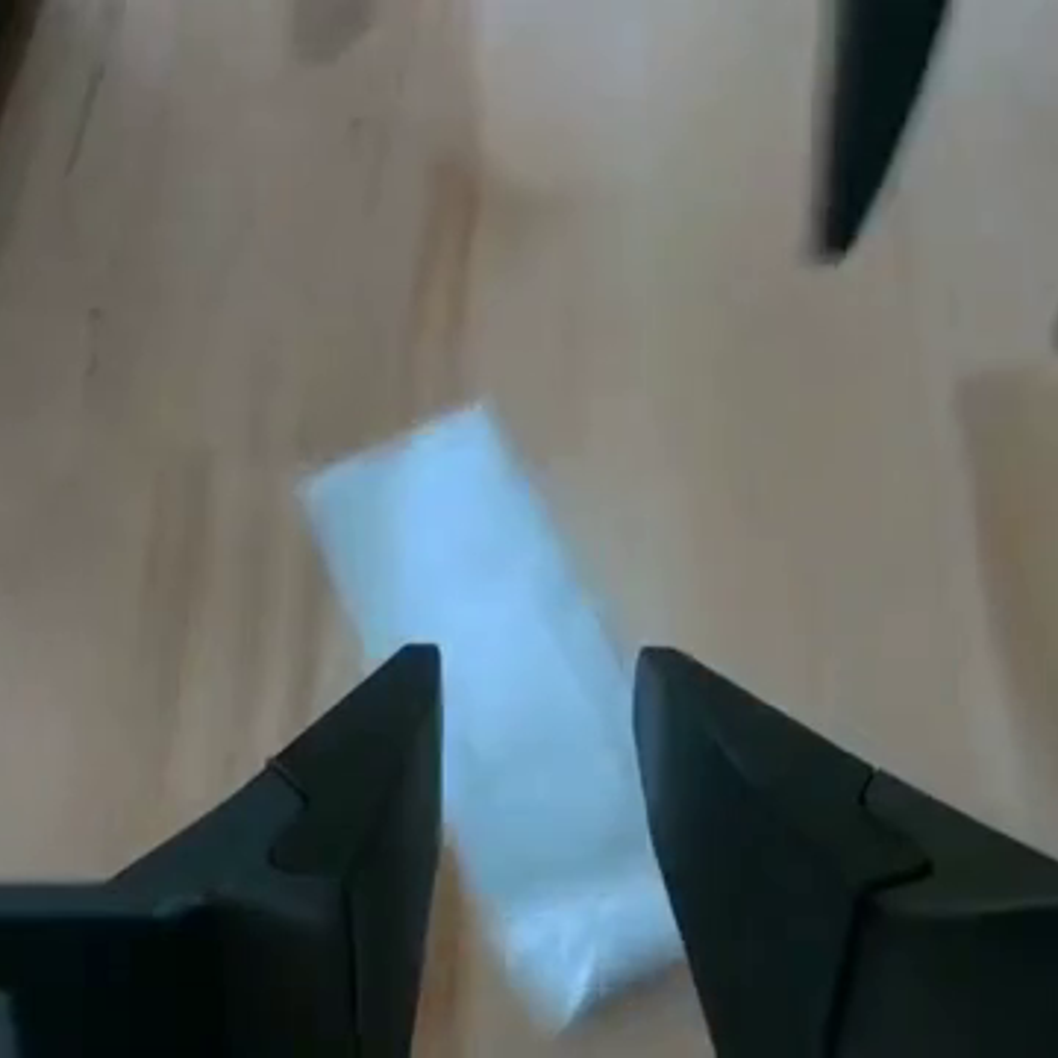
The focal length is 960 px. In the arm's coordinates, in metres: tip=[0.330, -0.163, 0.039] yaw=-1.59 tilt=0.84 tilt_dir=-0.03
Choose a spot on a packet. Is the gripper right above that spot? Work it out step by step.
Packet: at (489, 706)
Spot straight below the gripper: (540, 755)
Error right in the picture ~ -0.006 m
Error up in the picture ~ 0.007 m
Picture right, in the arm's axes = (cos(yaw), sin(yaw)) = (cos(-1.59), sin(-1.59)) = (-0.019, -1.000)
Picture up, in the arm's axes = (-sin(yaw), cos(yaw)) = (1.000, -0.019)
Move = error right * picture right + error up * picture up = -0.006 * (-0.019, -1.000) + 0.007 * (1.000, -0.019) = (0.007, 0.006) m
New position = tip + move = (0.330, -0.163) + (0.007, 0.006) = (0.337, -0.157) m
Length of the move = sqrt(0.007**2 + 0.006**2) = 0.009 m
Lined up (within 0.02 m)? 0.009 < 0.02, so yes
